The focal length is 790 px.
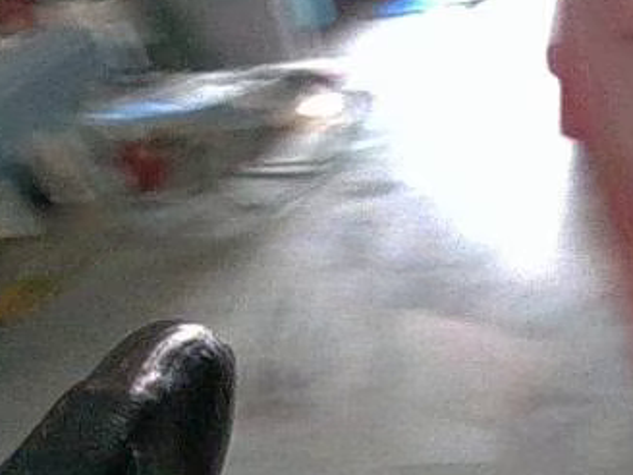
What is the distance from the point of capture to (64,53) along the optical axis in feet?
2.14

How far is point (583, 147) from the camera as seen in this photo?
2.458 feet

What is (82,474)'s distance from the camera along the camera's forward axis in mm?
66

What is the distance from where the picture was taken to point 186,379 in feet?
0.28

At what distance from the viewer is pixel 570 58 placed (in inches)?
28.06

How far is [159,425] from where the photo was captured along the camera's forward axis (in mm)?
77
